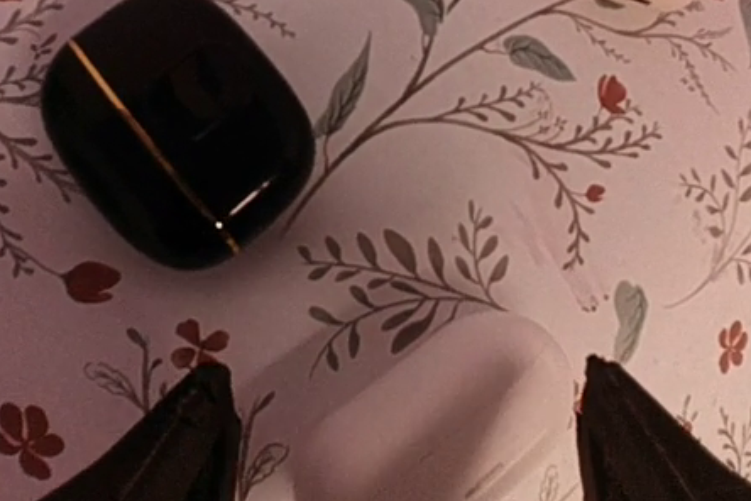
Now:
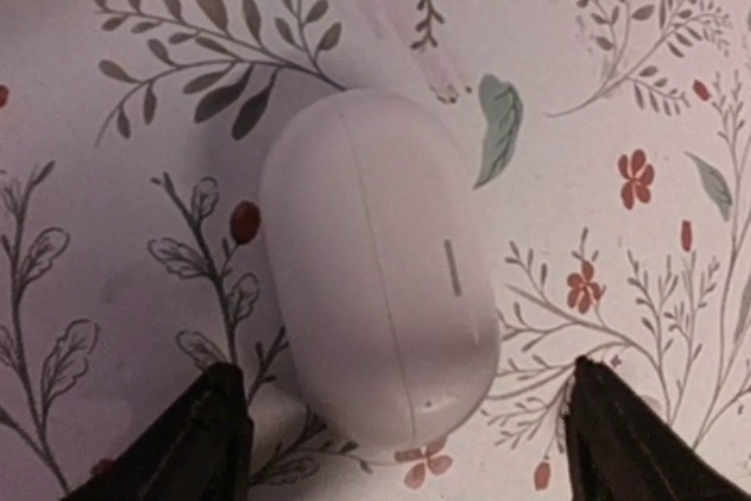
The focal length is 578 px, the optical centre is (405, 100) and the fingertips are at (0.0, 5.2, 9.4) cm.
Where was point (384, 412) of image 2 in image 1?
out of view
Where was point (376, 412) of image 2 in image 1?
out of view
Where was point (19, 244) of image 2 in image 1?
[245, 456]
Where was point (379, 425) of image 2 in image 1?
out of view
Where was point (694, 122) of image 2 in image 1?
out of view
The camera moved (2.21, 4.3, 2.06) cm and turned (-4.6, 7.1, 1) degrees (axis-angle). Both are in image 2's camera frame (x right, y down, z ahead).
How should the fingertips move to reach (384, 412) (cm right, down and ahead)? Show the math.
In image 1: out of view, so can't triangulate
Estimated depth ~ 8.5 cm
Right of the camera ~ -0.3 cm
Down from the camera ~ 5.1 cm
Offset = (right, down, depth) - fingertips = (-0.3, 5.1, 8.5) - (0.0, 5.2, 9.4) = (-0.3, -0.1, -0.9) cm
If I closed now, would that point be between the fingertips? yes
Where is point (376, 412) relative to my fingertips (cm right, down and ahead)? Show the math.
In image 1: out of view, so can't triangulate
Estimated depth ~ 8.5 cm
Right of the camera ~ -0.5 cm
Down from the camera ~ 5.1 cm
Offset = (right, down, depth) - fingertips = (-0.5, 5.1, 8.5) - (0.0, 5.2, 9.4) = (-0.5, -0.1, -0.9) cm
If I closed now, would that point be between the fingertips? yes
